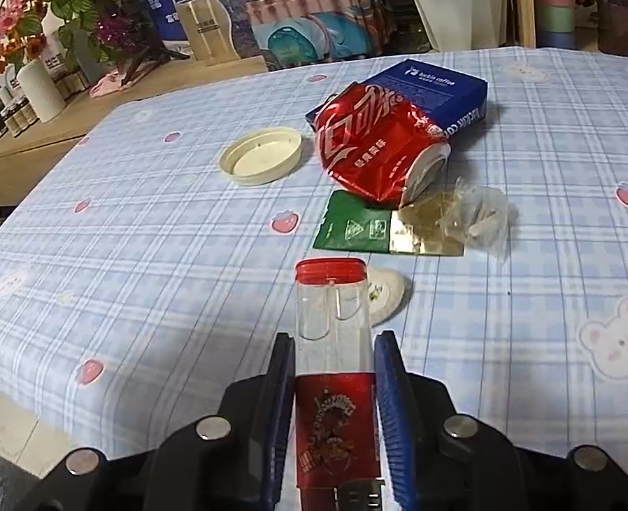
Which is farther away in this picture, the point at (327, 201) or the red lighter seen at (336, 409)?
the point at (327, 201)
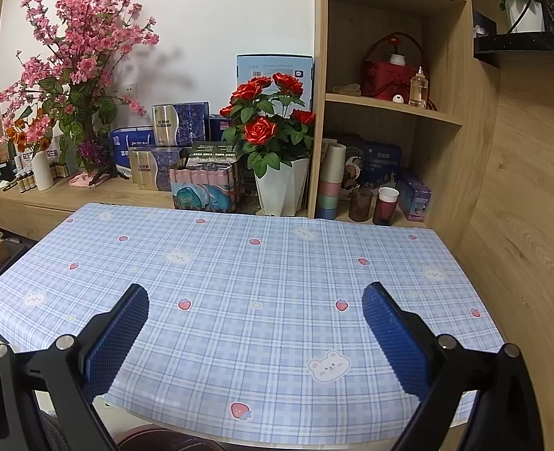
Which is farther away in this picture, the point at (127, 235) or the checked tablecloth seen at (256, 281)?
the point at (127, 235)
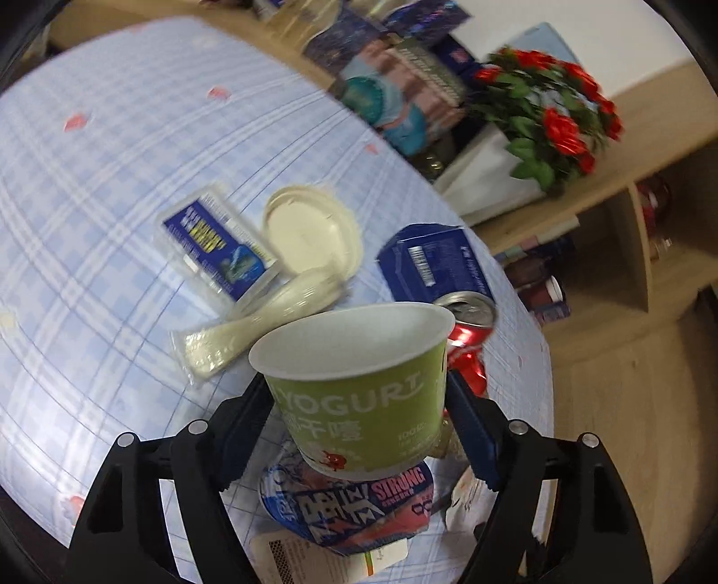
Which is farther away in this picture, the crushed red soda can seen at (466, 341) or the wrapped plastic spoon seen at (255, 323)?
the crushed red soda can
